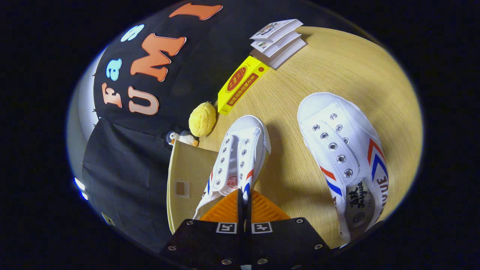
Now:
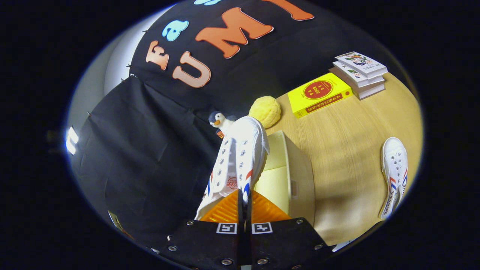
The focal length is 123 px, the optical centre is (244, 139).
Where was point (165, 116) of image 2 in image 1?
[139, 147]
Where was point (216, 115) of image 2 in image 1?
[170, 135]
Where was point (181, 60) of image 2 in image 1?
[130, 95]
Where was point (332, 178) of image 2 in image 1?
hidden
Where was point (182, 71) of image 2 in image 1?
[135, 104]
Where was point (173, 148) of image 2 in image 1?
[155, 173]
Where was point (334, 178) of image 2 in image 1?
hidden
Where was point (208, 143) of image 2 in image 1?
hidden
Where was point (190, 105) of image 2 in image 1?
[155, 130]
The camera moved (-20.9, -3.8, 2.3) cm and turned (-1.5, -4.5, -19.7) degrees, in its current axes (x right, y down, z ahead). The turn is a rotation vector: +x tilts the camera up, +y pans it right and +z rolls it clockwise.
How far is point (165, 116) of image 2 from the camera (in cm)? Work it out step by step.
Same point in image 1: (139, 147)
Lens distortion: too large to triangulate
Depth: about 95.1 cm
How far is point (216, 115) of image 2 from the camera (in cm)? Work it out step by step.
Same point in image 1: (170, 135)
Lens distortion: too large to triangulate
Depth: about 66.6 cm
